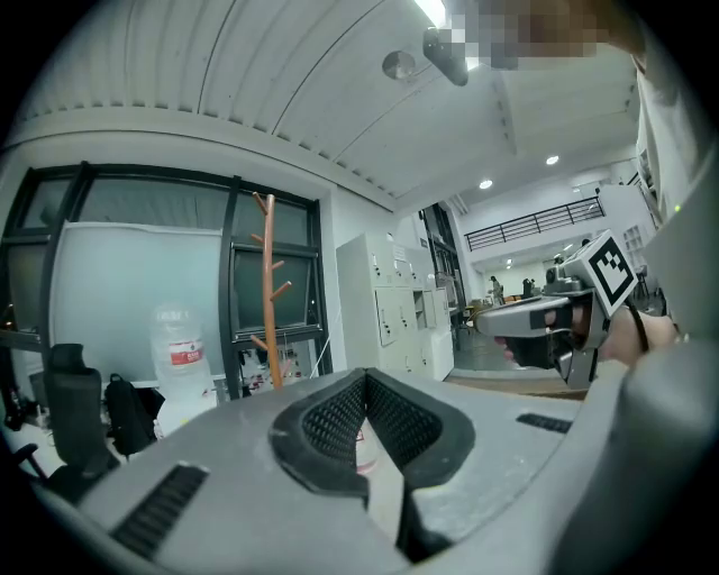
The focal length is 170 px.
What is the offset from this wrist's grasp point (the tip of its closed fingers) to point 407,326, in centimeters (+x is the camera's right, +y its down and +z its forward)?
(42.0, 32.5, 139.8)

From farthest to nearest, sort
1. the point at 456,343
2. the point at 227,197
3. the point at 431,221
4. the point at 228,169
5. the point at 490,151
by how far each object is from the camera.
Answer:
the point at 431,221
the point at 456,343
the point at 490,151
the point at 227,197
the point at 228,169

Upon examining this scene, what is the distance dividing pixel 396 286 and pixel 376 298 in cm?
28.9

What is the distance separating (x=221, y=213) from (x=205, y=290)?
0.733 meters

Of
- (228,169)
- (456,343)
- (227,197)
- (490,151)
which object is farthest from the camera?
(456,343)

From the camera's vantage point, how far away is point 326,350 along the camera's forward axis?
66.17 inches

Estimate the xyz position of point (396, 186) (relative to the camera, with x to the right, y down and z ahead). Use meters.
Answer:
(0.528, -1.477, 2.306)

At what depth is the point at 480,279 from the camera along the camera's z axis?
22.054 ft

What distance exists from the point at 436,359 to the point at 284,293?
182.5cm

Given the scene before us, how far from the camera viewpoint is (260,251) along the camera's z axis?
55.71 inches

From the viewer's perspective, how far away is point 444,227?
572.5 centimetres

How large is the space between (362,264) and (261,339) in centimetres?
106.6

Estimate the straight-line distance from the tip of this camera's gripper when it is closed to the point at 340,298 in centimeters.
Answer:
146.4

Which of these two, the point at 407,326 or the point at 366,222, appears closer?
the point at 407,326

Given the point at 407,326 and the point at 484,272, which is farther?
the point at 484,272

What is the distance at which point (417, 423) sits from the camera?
6.0 centimetres

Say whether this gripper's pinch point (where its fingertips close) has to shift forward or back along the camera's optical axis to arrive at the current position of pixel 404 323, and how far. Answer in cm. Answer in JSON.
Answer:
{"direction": "forward", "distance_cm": 137.9}

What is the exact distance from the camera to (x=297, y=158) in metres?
1.431

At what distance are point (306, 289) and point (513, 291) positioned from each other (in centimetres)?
797.4

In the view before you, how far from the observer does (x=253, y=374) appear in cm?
157.0

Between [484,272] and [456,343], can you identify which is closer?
[456,343]

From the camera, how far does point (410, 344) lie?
150.0cm

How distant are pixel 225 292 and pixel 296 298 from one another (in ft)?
2.477

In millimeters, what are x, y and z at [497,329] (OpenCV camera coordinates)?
(145, 47, 149)

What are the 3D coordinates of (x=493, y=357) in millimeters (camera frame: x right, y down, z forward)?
(1970, 1076, 2022)

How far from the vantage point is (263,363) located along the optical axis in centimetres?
166.4

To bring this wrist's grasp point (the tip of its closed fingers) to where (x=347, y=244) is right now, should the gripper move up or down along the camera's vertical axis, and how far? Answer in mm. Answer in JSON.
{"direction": "up", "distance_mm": 427}
